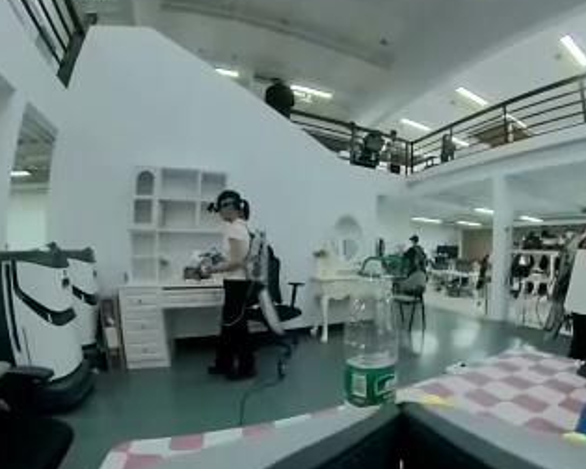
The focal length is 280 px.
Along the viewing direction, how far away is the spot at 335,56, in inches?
Approx. 254.6in.
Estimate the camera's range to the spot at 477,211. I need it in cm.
Approx. 569.2cm.
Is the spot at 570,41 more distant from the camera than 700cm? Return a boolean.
False
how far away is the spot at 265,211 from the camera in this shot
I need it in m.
Approx. 3.429m.
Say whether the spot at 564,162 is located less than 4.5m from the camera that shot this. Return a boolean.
True
